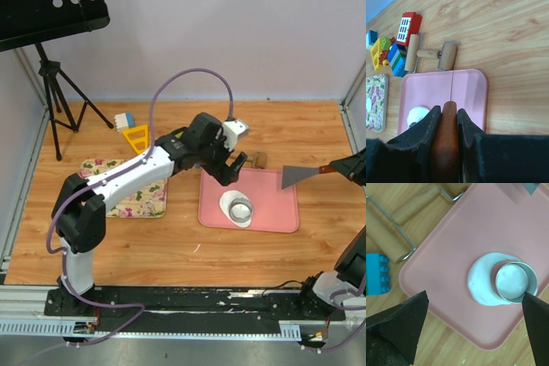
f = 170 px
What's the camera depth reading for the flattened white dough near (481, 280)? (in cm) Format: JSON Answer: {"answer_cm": 28.2}
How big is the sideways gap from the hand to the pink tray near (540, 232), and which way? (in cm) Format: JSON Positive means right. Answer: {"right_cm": 12.2}
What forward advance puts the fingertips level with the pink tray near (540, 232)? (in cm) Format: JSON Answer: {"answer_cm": 17.9}
